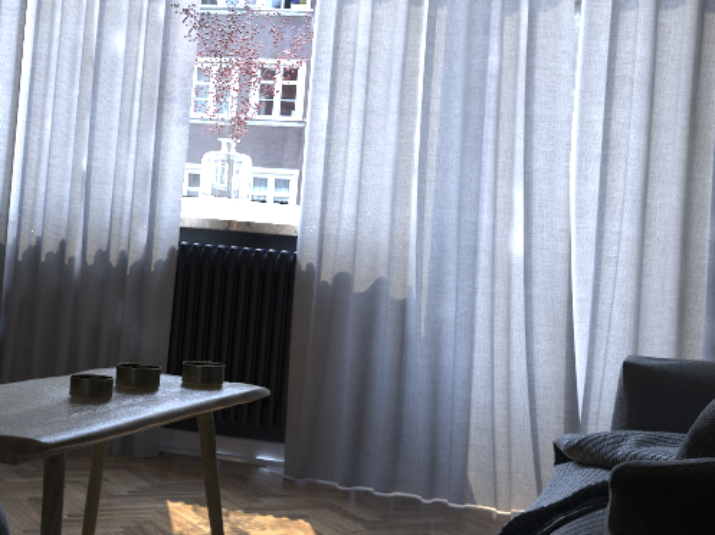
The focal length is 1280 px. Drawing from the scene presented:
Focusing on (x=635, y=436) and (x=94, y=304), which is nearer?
(x=635, y=436)

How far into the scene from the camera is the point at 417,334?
13.4ft

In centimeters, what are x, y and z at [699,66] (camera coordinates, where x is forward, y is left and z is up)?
(387, -105, 61)

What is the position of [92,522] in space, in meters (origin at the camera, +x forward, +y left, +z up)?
(2.23, 0.46, -0.44)

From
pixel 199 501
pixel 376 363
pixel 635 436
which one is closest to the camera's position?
pixel 635 436

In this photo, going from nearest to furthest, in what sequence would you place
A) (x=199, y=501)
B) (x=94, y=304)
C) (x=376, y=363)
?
(x=199, y=501), (x=376, y=363), (x=94, y=304)

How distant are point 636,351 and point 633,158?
1.95ft

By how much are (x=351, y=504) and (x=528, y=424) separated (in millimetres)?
605

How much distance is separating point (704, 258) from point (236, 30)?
1.94 metres

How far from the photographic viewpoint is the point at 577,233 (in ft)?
13.1

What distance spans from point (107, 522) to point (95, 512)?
127 cm

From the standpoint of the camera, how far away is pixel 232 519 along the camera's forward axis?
360cm

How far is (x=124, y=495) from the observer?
3.80m

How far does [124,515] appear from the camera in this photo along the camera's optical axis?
3.55 m

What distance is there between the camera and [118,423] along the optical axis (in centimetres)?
170

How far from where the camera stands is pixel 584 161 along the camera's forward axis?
3.99 metres

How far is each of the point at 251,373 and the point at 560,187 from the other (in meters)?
1.21

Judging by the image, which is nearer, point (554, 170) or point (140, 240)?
point (554, 170)

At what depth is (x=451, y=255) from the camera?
4.11 m

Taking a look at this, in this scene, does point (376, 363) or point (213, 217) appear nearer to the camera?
point (376, 363)

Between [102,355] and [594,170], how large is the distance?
178 cm

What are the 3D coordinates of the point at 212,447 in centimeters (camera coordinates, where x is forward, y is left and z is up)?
(214, 24, -30)

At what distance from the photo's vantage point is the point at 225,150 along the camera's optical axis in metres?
4.56
